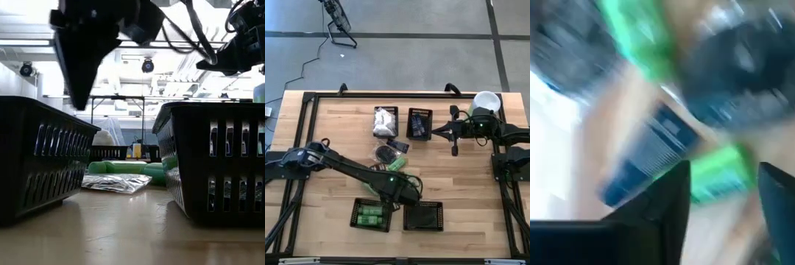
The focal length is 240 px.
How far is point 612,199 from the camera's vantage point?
0.226 metres

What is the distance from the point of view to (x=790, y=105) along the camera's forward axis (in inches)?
6.12

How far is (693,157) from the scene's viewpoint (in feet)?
0.665

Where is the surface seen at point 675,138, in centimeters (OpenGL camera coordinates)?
(1.1, -0.5, -19.7)

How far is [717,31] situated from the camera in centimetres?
16.2

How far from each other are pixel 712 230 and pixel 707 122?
0.364ft

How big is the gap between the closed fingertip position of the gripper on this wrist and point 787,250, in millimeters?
42

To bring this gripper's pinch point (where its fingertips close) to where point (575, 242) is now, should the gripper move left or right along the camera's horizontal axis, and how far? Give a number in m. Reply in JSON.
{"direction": "left", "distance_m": 0.041}

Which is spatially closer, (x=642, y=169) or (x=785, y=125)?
(x=785, y=125)

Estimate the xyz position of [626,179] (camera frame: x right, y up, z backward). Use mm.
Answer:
(-30, -41, -214)

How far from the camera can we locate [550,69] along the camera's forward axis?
231 millimetres

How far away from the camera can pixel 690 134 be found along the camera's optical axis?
0.196 metres

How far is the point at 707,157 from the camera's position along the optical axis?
18.4cm

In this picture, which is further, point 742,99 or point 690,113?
point 690,113

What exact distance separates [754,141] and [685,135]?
0.056m

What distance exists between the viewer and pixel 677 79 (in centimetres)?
18.0

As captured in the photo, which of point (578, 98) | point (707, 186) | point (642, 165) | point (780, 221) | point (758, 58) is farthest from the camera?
point (578, 98)

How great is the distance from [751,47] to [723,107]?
0.046 metres

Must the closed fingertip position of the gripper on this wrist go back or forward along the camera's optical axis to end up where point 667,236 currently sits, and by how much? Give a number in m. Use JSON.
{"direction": "back", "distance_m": 0.041}

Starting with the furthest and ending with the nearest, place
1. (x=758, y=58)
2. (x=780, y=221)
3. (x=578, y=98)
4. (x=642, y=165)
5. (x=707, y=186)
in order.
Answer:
1. (x=578, y=98)
2. (x=642, y=165)
3. (x=707, y=186)
4. (x=758, y=58)
5. (x=780, y=221)

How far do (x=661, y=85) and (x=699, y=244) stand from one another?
0.160 m

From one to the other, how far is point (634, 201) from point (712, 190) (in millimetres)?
123

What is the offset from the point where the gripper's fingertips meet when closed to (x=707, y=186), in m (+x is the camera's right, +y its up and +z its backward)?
(0.007, -0.022, -0.076)

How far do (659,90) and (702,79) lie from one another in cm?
4.2

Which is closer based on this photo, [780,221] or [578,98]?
[780,221]

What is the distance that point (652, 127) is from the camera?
0.198m

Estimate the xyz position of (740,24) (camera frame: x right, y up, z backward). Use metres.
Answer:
(0.052, 0.073, -0.154)
